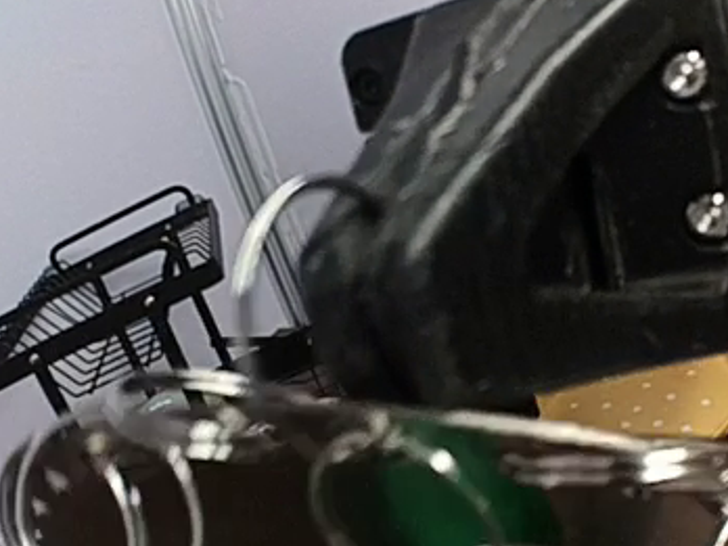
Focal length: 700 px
**Question:** Estimate the camera's range to point (145, 44).
**Answer:** about 85.1 centimetres

**Question:** depth of point (507, 80)
**Answer:** about 7.0 centimetres

**Question:** What is the depth value of point (381, 32)?
**Answer:** about 12.8 centimetres

**Question:** Distance of point (593, 153) from the lens?
**Answer:** about 9.9 centimetres

**Question:** Need depth of point (413, 396) from the camera.
**Answer:** about 5.5 centimetres

**Question:** Looking at this photo, what's the depth of point (226, 212)?
**Answer:** about 95.9 centimetres

**Question:** what is distance of point (235, 5) to the camera
**Answer:** about 86.7 centimetres

